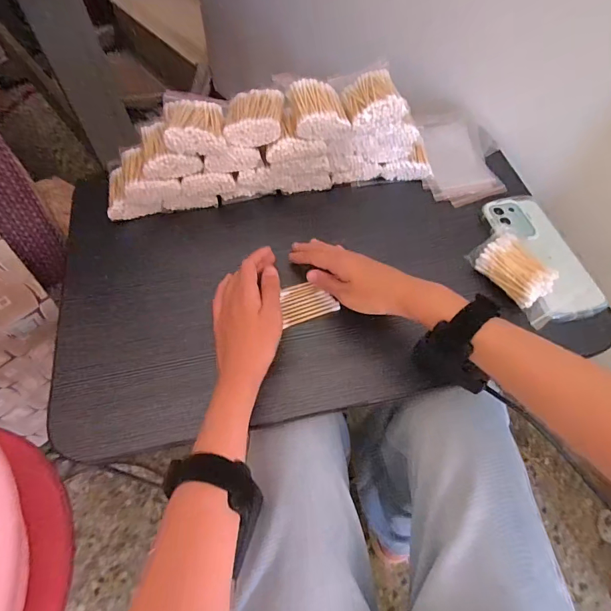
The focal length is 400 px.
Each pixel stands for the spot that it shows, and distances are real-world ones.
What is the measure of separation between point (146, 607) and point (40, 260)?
429 millimetres

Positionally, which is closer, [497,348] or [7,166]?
[497,348]

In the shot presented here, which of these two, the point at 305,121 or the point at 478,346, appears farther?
the point at 305,121

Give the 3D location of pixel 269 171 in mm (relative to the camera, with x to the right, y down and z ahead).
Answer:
(-43, -160, 477)

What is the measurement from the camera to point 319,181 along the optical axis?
508 millimetres

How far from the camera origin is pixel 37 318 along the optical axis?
0.534 m

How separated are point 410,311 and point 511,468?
179mm

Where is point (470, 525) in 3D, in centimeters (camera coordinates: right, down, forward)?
(14.8, 19.7, 36.0)

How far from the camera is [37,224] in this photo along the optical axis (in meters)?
0.472

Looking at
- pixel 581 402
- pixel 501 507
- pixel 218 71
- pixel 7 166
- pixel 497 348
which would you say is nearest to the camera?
pixel 581 402

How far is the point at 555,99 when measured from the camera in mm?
546

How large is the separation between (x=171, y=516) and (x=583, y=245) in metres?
0.643

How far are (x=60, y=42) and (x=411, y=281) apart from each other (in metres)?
0.942

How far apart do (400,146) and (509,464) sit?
0.374 metres

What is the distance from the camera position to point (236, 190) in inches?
19.67

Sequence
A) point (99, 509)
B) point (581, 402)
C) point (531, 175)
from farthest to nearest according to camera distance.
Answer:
point (99, 509) → point (531, 175) → point (581, 402)

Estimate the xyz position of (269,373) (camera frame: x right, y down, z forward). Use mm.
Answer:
(-34, 63, 373)

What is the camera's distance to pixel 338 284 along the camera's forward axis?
399 mm

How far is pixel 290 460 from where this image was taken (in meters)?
0.375

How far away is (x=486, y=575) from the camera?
34.6 cm

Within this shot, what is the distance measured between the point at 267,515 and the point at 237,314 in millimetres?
182

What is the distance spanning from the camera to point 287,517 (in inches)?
14.02

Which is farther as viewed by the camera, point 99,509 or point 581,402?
point 99,509
